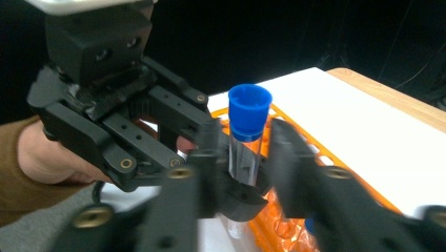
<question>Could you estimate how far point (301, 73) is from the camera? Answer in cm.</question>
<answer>It's 53.6 centimetres away.</answer>
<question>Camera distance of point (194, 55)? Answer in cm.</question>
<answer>104.9 centimetres.</answer>
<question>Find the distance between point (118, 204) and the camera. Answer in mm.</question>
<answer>I'd estimate 287 millimetres.</answer>
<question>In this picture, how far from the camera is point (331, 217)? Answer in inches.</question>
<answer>Roughly 2.2 inches from the viewpoint.</answer>
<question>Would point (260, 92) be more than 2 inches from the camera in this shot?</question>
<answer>Yes.</answer>
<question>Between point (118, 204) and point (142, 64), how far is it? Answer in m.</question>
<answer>Just about 0.210 metres.</answer>
